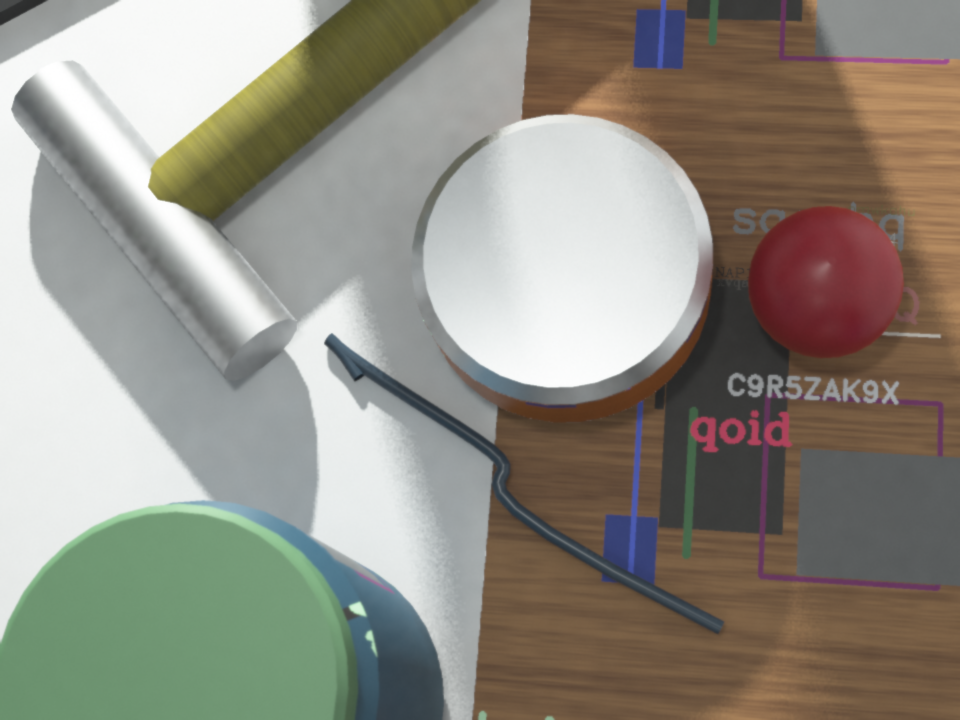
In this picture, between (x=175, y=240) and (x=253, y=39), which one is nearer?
(x=175, y=240)

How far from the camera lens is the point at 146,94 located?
52.0 cm

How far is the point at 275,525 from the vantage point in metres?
0.368

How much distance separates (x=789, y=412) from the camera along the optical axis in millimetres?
475

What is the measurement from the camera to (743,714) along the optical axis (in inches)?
17.98

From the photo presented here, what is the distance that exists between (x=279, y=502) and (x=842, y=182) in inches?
7.60

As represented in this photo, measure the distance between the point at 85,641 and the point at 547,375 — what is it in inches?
6.05

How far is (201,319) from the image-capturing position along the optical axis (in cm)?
47.5

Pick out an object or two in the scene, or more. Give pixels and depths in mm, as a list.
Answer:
- ball (825, 282): 439 mm
- hammer (218, 166): 486 mm

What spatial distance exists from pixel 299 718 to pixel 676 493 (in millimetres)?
167

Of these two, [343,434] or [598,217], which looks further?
[343,434]

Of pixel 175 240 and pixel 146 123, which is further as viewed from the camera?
pixel 146 123

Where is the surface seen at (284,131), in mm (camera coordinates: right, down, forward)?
(-58, -68, 489)

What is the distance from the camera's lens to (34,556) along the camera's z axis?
490mm

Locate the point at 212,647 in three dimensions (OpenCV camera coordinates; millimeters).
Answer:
(-56, 61, 345)

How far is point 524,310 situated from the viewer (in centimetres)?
45.3

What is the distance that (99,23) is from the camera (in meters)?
0.528

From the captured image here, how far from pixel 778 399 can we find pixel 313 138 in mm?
161
